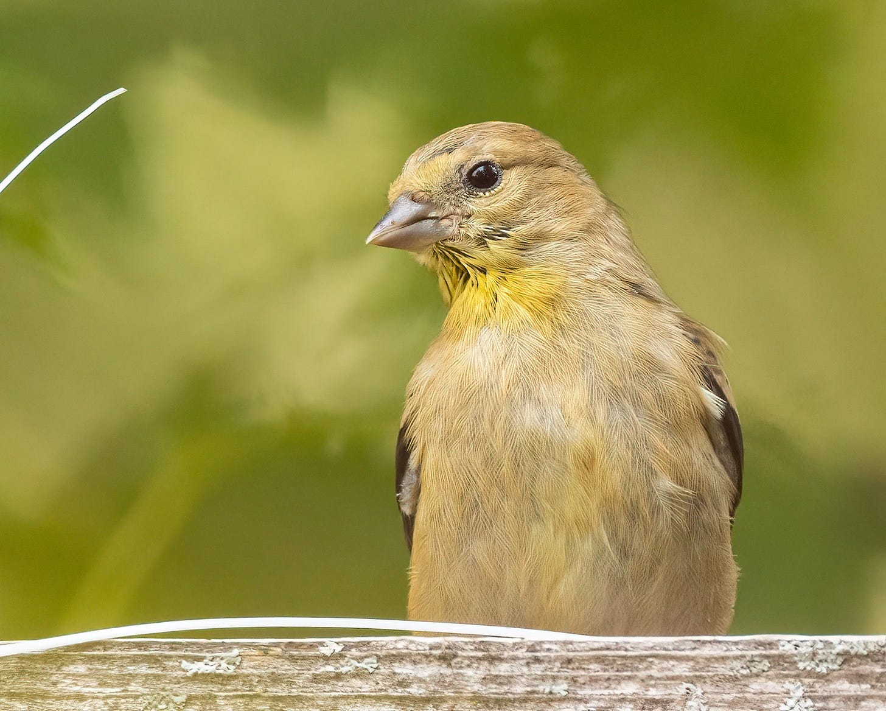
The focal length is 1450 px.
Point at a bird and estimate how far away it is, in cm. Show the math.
Location: (555, 405)
Endpoints: (477, 125), (622, 632)
Apparent size = √((622 − 477)² + (632 − 125)²) = 527 px
True size ≈ 6.1 cm
Depth = focal length × true size ÷ apparent size = 1450 × 6.1 ÷ 527 = 16.8 cm
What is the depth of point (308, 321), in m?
0.192
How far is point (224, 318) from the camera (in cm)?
19.1
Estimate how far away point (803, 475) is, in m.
0.187
